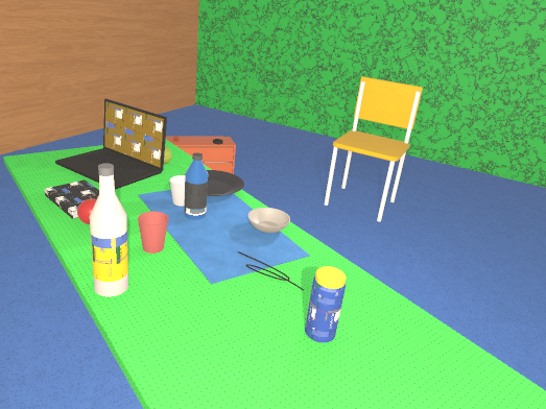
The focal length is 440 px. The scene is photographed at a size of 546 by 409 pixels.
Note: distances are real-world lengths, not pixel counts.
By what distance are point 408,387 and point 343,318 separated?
0.676 feet

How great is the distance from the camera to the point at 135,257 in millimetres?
1146

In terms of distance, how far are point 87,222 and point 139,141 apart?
528 millimetres

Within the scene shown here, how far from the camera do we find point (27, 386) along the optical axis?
1.53 metres

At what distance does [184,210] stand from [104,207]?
0.46m

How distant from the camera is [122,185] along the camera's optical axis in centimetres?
151.0

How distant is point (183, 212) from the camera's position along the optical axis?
1.39 metres

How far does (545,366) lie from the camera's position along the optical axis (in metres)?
1.91

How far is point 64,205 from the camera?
1305mm

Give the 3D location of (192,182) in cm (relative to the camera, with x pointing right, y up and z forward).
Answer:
(-23.8, 6.7, 130.4)

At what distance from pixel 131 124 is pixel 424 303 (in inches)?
63.26

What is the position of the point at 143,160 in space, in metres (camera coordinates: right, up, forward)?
(-0.500, 0.172, 1.691)

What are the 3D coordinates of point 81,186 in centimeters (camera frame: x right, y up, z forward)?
(-62.4, 6.0, 142.9)

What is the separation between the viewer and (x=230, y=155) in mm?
2604

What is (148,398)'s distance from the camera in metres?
0.77

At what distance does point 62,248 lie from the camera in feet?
3.75

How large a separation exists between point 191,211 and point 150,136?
1.495ft

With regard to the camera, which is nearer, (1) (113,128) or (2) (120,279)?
(2) (120,279)

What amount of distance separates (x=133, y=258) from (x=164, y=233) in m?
0.10
